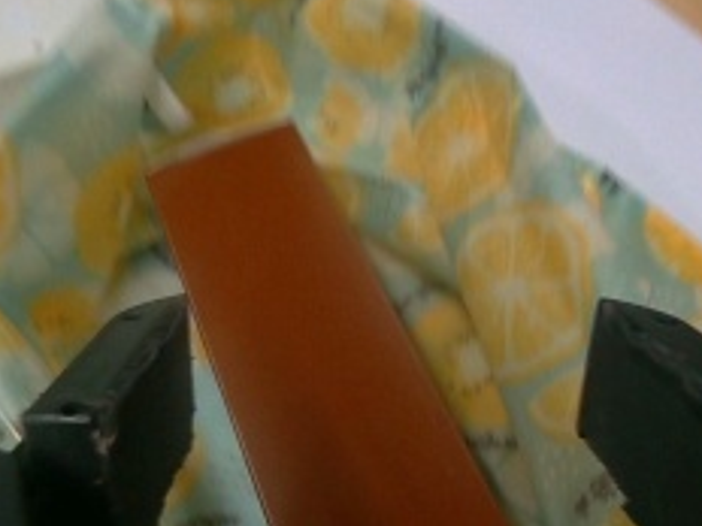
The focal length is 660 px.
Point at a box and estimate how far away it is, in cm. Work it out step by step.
Pixel: (319, 346)
Opposite edges: (259, 486), (437, 389)
Span in pixels = √((437 - 259)² + (486 - 389)²) = 203 px
Actual span ≈ 4.8 cm
Distance = focal length · actual span / span in pixels = 660 · 4.8 / 203 = 15.6 cm
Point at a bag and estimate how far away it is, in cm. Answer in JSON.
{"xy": [500, 270], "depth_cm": 18.0}
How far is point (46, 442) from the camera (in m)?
0.069
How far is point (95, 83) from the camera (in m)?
0.181
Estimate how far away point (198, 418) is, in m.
0.213
